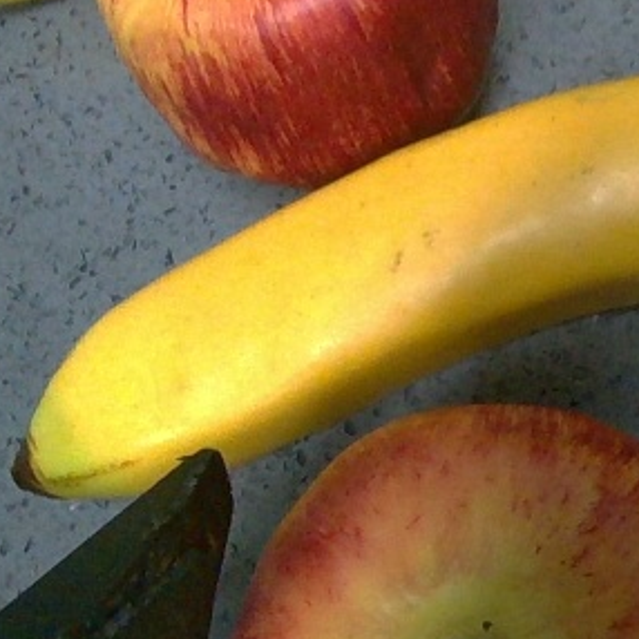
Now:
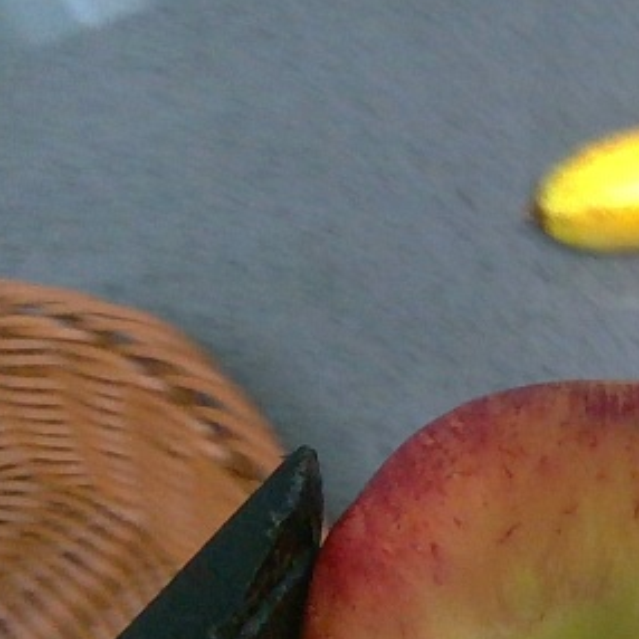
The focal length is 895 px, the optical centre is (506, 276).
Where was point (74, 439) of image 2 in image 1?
out of view
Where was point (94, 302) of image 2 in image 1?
out of view
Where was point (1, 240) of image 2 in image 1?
out of view
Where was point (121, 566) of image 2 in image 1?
out of view
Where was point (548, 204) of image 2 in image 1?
out of view
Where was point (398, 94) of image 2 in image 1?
out of view
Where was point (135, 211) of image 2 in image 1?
out of view
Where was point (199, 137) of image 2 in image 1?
out of view
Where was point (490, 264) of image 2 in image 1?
out of view
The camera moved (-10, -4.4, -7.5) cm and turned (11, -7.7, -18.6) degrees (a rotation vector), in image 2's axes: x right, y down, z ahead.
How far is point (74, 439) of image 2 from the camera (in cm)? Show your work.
In image 1: out of view, so can't triangulate
Depth by eye ≈ 25.2 cm
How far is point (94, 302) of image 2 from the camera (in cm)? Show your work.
In image 1: out of view, so can't triangulate
Depth by eye ≈ 23.7 cm
